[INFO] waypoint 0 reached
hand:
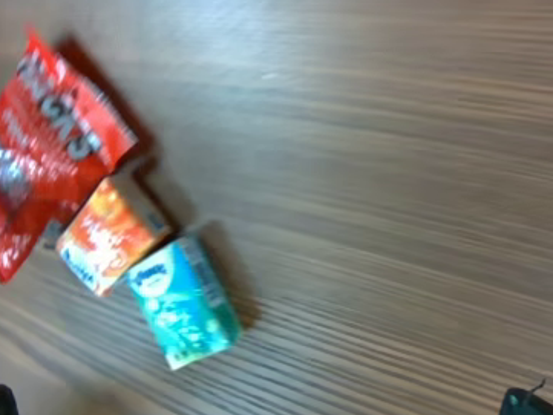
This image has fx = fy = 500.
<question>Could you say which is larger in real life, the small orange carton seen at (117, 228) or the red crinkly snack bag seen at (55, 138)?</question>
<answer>The red crinkly snack bag.</answer>
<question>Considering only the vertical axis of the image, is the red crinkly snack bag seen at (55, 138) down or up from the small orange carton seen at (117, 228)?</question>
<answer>Up.</answer>
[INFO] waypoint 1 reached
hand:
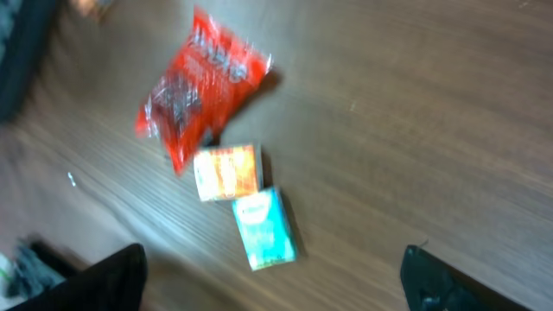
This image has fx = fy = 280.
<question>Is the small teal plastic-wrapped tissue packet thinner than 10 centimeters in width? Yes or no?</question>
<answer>Yes.</answer>
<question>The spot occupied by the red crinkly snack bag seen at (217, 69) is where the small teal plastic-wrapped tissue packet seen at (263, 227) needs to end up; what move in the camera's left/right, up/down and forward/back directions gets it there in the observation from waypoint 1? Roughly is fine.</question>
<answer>Left by 5 centimeters; up by 17 centimeters; forward by 1 centimeter.</answer>
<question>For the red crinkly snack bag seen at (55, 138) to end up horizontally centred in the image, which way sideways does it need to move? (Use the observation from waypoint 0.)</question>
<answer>Right.</answer>
